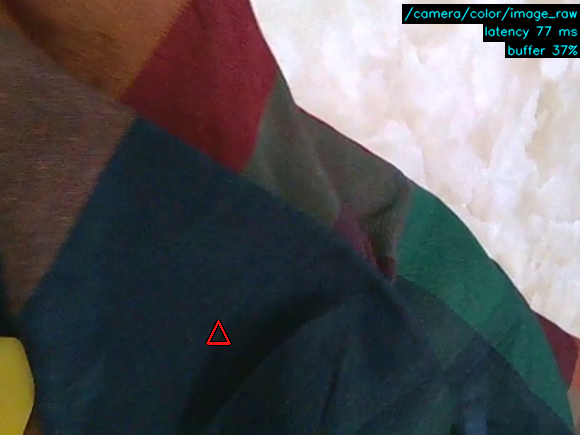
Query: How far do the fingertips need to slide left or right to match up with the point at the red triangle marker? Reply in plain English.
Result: Best guess: 0.024 m left.
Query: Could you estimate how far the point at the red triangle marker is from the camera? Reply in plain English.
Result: Roughly 0.146 m.
